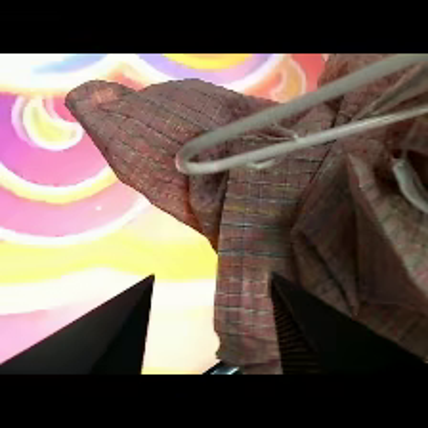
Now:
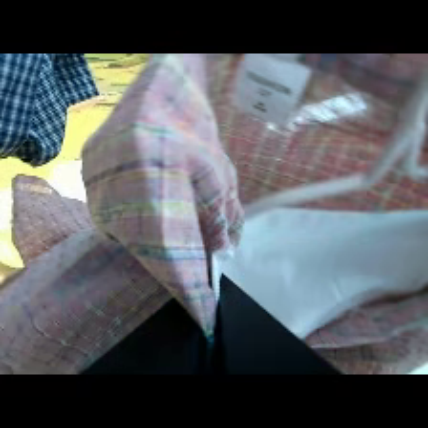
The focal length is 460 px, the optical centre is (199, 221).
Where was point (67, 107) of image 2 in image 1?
out of view
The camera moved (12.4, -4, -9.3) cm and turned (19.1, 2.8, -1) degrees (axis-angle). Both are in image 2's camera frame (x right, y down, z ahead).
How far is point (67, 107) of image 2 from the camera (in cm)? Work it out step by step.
In image 1: out of view, so can't triangulate
Depth by eye ≈ 55.7 cm
